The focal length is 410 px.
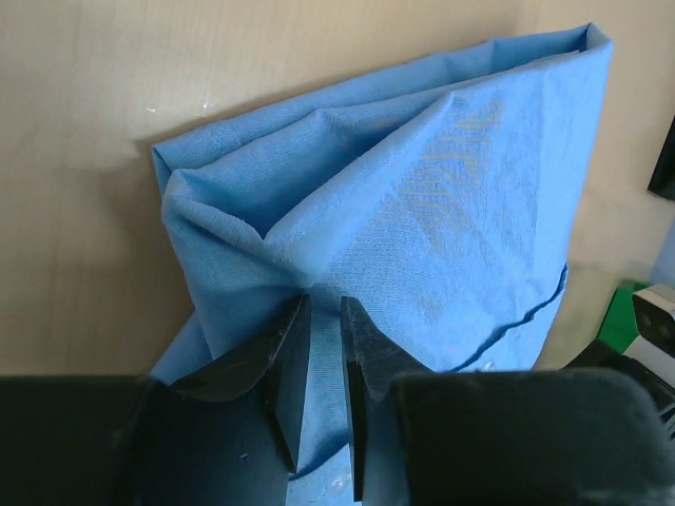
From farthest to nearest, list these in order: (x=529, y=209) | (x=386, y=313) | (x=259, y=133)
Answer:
(x=529, y=209)
(x=386, y=313)
(x=259, y=133)

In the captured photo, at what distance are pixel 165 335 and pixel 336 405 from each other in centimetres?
6.8

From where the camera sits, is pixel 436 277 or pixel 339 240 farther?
pixel 436 277

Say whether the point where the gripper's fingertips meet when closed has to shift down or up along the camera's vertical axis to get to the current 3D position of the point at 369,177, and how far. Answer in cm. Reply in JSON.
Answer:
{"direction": "up", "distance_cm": 4.4}

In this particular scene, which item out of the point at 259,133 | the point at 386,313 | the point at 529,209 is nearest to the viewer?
the point at 259,133

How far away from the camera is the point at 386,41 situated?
0.153 meters

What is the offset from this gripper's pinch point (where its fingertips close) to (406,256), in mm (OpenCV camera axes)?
(31, -17, 11)

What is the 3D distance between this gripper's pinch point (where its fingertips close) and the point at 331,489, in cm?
8.0

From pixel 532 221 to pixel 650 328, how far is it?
0.188m

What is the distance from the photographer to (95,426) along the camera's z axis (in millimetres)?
31

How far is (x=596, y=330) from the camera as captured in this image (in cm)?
52.3

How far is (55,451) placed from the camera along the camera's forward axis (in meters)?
0.030

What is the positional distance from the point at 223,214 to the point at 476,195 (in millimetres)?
111

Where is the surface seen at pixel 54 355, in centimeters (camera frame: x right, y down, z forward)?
(-7.9, 2.7, 11.3)

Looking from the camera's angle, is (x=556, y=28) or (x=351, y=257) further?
(x=556, y=28)

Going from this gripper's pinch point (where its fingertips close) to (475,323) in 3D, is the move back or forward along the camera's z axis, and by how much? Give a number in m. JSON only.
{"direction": "forward", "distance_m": 0.054}

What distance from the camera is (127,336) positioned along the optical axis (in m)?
0.126

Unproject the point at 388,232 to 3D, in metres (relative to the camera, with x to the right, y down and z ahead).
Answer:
(0.018, -0.010, 0.154)

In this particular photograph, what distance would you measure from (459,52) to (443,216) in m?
0.073

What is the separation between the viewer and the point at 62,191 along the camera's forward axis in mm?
103

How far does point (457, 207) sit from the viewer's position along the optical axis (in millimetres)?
172

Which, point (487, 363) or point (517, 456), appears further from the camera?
point (487, 363)

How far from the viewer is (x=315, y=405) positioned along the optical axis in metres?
0.153

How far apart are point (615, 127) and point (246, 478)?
39.6 centimetres

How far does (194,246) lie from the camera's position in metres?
0.115

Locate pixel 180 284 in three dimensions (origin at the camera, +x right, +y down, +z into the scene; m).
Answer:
(-0.052, 0.008, 0.133)

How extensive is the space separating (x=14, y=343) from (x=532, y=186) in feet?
0.667
